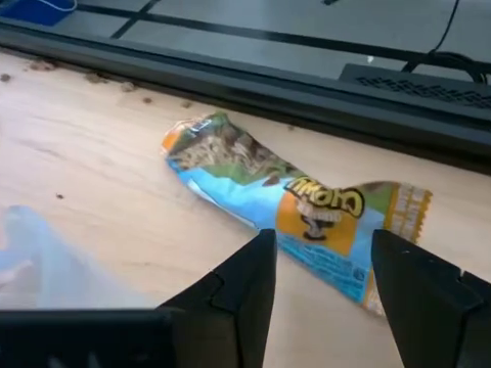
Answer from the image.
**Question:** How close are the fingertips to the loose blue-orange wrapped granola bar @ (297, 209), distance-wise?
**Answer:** 1.9 centimetres

